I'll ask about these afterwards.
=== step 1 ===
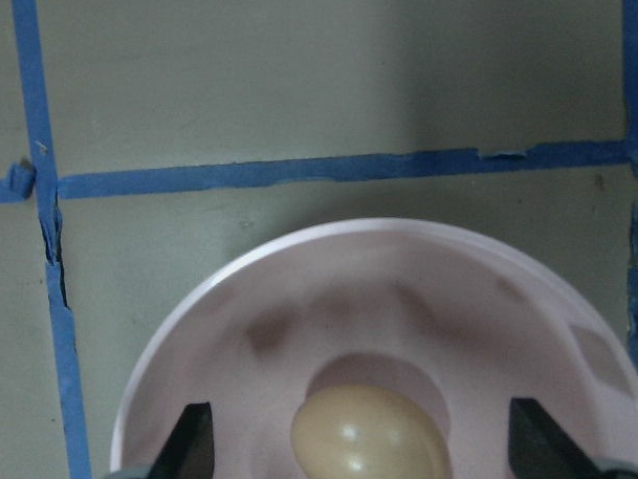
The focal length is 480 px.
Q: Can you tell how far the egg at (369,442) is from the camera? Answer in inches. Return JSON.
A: {"value_in": 6.5}
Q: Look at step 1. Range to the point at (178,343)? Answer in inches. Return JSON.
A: {"value_in": 6.0}
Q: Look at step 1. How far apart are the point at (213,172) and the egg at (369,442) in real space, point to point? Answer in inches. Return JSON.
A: {"value_in": 4.6}
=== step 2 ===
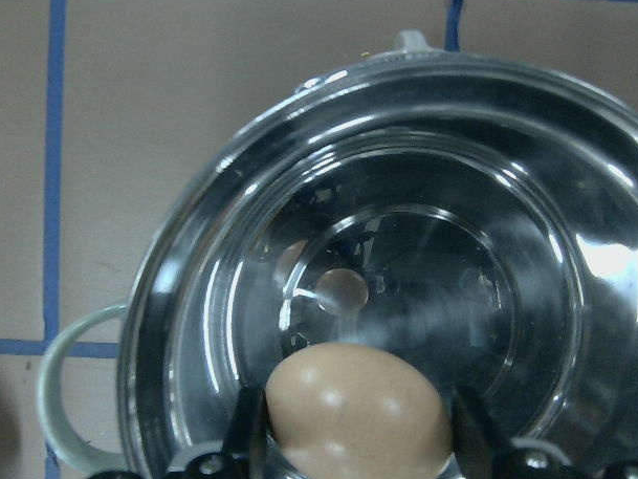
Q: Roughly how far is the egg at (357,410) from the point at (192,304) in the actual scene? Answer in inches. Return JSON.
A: {"value_in": 3.3}
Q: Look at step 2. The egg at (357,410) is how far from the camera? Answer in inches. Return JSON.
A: {"value_in": 5.4}
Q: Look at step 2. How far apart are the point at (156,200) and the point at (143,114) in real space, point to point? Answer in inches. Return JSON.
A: {"value_in": 1.8}
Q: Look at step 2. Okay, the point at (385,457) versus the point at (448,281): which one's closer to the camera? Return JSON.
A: {"value": "point at (385,457)"}
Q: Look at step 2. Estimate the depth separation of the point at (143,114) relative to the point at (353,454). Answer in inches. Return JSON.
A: {"value_in": 4.8}
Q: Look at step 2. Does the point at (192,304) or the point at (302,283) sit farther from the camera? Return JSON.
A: {"value": "point at (302,283)"}
